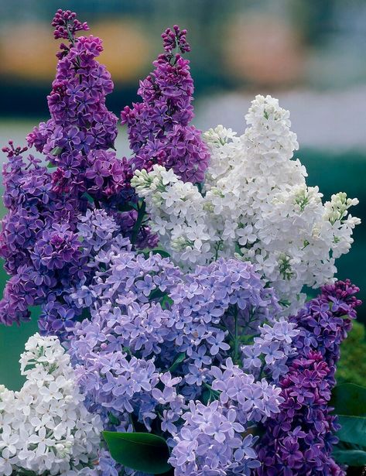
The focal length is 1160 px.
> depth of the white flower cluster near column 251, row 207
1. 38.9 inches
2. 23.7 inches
1.
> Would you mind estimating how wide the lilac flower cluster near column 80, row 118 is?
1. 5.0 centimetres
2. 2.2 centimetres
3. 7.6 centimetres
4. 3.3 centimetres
3.
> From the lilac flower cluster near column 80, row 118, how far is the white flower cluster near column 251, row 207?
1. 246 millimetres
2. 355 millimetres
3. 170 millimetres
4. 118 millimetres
3.
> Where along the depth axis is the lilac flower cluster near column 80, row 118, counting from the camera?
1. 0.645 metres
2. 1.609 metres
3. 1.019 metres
3.
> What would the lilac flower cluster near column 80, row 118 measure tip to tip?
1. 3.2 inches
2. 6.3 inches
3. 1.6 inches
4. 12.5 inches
2.
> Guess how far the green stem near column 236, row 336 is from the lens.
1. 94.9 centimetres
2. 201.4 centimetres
1.
